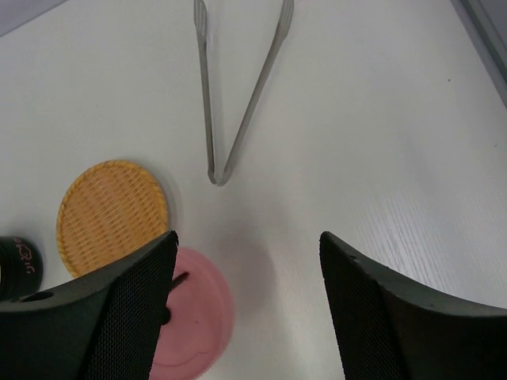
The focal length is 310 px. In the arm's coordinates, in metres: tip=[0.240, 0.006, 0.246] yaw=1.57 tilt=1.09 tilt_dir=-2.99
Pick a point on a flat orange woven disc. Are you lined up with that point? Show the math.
Flat orange woven disc: pixel (112, 212)
Spot straight below the gripper: (300, 246)
Gap right in the image ≈ -0.262 m
Gap up in the image ≈ 0.046 m
Image right, in the arm's axes = (cos(yaw), sin(yaw)) = (cos(1.57), sin(1.57)) = (0.001, 1.000)
Image up, in the arm's axes = (-sin(yaw), cos(yaw)) = (-1.000, 0.001)
Move = gap right · image right + gap up · image up = -0.262 · (0.001, 1.000) + 0.046 · (-1.000, 0.001) = (-0.046, -0.262) m
Target = tip + move = (0.240, 0.006) + (-0.046, -0.262) = (0.194, -0.256) m
Length of the move = √((-0.046)² + (-0.262)²) = 0.266 m
Lined up (within 0.02 m)? 0.266 ≥ 0.02, so no
